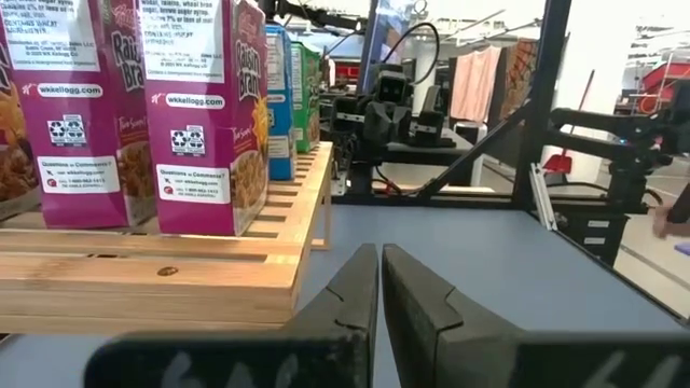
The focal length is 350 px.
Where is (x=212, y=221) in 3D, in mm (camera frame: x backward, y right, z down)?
(-175, -68, 12)

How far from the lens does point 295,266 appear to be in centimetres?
15.6

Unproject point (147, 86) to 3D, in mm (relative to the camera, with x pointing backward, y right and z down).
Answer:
(-155, -90, -50)

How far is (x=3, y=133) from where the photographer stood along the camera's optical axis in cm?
19.2

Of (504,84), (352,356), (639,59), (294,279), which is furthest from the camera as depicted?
(504,84)

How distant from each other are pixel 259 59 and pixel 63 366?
1.109 feet

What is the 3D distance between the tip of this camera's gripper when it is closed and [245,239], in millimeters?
97

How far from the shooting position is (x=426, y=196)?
76.3cm

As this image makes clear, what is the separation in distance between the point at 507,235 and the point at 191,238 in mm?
582

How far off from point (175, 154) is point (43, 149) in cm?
6.2

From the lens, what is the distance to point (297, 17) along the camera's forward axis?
3.983 ft

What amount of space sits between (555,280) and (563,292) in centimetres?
2.9

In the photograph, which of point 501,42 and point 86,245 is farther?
point 501,42

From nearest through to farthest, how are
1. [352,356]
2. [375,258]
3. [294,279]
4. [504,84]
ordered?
[352,356] → [375,258] → [294,279] → [504,84]

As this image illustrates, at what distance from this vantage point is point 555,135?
720 millimetres

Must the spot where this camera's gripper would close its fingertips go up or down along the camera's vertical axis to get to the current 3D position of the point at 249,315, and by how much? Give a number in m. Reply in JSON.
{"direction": "down", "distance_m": 0.028}

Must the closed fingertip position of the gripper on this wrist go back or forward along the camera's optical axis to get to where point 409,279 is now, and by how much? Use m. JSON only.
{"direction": "back", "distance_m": 0.031}

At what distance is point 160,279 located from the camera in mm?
140

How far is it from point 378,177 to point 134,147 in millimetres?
648

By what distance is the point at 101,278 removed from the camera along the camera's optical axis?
0.457ft

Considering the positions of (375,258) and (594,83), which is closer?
(375,258)

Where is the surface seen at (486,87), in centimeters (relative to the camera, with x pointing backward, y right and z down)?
(-552.0, 220.3, -174.0)

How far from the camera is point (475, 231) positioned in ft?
2.097

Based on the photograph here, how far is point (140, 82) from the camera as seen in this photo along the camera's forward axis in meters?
0.188

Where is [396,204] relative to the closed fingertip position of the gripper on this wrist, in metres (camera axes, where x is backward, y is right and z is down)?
(-0.652, 0.095, -0.004)

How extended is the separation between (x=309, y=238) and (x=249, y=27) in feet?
0.383

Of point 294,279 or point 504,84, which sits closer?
point 294,279
